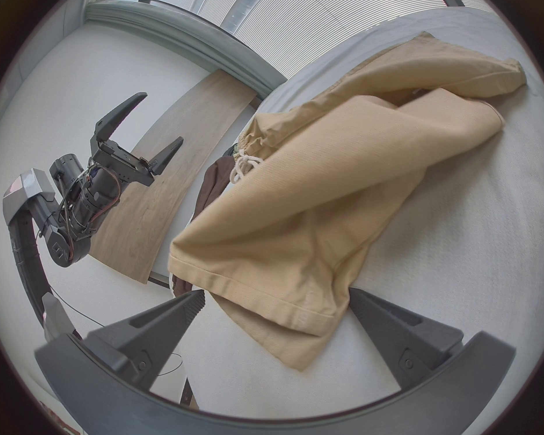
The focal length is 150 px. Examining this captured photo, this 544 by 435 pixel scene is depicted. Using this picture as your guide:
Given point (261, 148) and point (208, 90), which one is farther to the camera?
point (208, 90)

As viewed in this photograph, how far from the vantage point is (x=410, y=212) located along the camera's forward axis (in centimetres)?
7.0

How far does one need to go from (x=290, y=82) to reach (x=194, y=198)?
84.9 cm

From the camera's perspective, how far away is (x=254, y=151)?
240mm

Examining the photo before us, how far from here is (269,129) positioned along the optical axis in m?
0.160

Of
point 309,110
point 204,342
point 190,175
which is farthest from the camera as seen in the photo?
point 190,175

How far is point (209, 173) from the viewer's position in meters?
0.439

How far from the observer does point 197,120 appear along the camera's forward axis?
0.769m

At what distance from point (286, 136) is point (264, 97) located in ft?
4.015

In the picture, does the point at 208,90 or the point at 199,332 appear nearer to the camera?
the point at 199,332

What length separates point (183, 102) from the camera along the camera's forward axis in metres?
0.715

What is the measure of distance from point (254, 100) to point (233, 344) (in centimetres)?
137.7

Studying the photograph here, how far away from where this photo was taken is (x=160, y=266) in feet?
2.211

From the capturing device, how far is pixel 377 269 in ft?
0.241

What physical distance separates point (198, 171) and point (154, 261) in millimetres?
553

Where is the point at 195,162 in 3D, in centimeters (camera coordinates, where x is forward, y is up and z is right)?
(76.7, 31.0, -43.6)

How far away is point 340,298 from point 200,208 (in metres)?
0.413

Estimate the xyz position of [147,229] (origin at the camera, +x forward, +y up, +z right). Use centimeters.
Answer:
(62.0, -6.2, -62.5)

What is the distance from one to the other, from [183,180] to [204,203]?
477 mm

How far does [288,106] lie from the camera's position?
36.9cm

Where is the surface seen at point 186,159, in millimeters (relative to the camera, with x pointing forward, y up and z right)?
(742, 322, -480)

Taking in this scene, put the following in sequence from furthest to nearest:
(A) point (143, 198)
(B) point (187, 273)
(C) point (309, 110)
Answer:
(A) point (143, 198), (C) point (309, 110), (B) point (187, 273)

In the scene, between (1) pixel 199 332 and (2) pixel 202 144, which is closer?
(1) pixel 199 332
